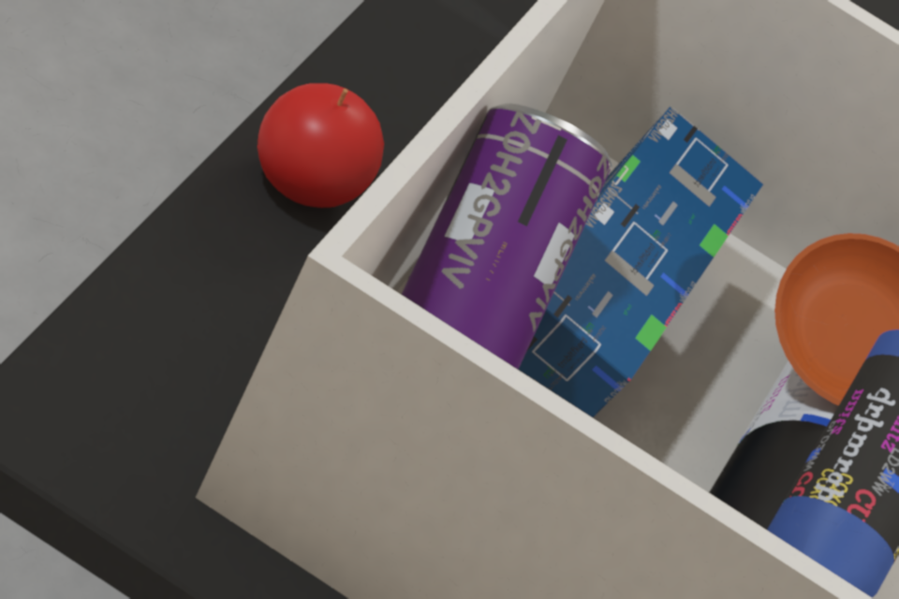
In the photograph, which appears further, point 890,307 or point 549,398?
point 890,307

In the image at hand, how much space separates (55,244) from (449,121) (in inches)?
49.86

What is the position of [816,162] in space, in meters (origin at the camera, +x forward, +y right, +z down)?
(1.468, 0.204, -0.076)

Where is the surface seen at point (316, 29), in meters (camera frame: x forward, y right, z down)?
(2.791, -0.141, -0.285)

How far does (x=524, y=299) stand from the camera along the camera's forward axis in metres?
1.25

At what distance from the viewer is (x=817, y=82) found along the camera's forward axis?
4.725 feet

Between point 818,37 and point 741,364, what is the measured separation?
0.18 metres

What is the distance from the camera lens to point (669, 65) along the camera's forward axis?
1476 mm

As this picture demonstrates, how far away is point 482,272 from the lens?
1.24 meters

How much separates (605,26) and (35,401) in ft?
1.36

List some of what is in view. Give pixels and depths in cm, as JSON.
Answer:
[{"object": "box", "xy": [637, 261], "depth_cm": 135.4}]

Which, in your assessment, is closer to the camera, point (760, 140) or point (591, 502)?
point (591, 502)

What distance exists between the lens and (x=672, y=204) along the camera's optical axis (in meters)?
1.40

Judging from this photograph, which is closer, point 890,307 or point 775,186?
point 890,307

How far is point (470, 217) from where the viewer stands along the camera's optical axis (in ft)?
4.10

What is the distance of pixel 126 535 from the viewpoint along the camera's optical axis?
3.992 feet

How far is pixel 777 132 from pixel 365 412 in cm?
39.8

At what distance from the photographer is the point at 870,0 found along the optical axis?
5.717 ft
